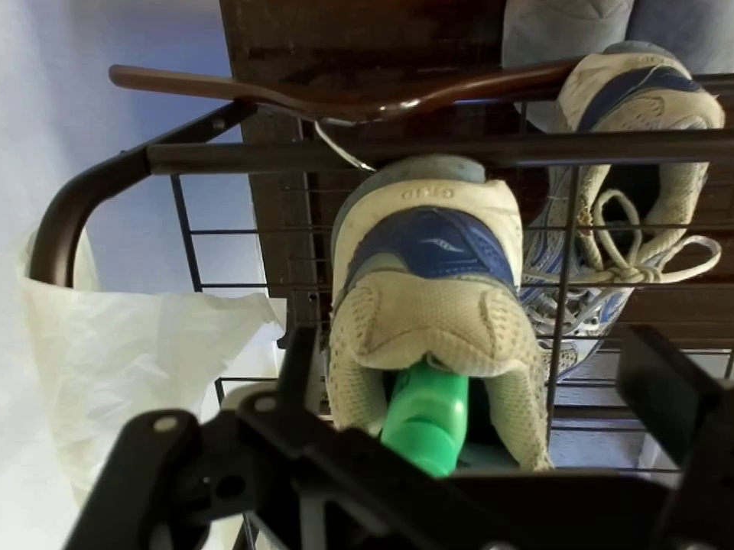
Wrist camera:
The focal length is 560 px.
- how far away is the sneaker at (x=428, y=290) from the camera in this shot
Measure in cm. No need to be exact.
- 18 cm
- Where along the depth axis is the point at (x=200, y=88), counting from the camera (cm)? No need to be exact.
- 41 cm
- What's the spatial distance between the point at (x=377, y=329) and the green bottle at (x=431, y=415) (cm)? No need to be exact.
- 3 cm
